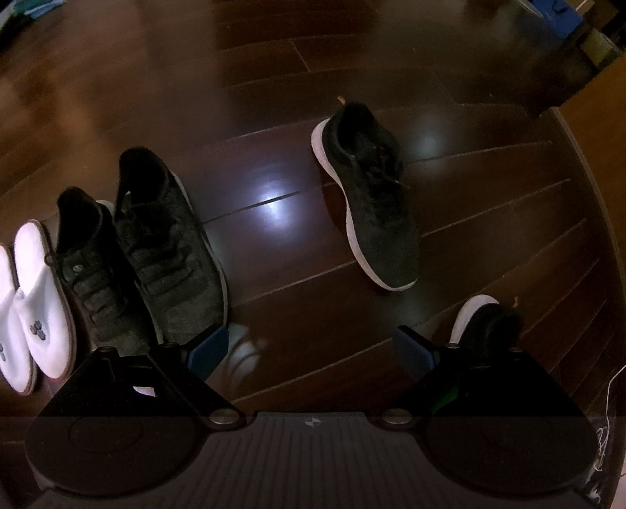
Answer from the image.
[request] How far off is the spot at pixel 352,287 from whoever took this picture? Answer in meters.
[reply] The spot at pixel 352,287 has a depth from the camera of 0.390 m.
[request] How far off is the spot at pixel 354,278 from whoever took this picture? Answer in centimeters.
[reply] The estimated depth of the spot at pixel 354,278 from the camera is 39.3 cm.
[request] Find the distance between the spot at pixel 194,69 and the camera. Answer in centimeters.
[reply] Relative to the camera, the spot at pixel 194,69 sits at a depth of 42.7 cm.
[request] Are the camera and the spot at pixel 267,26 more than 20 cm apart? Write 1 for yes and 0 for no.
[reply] 1
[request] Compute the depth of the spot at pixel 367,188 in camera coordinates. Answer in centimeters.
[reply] The spot at pixel 367,188 sits 34.7 cm from the camera.
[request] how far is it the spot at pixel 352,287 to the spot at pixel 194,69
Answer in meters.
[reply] distance from the spot at pixel 352,287 to the spot at pixel 194,69 is roughly 0.485 m
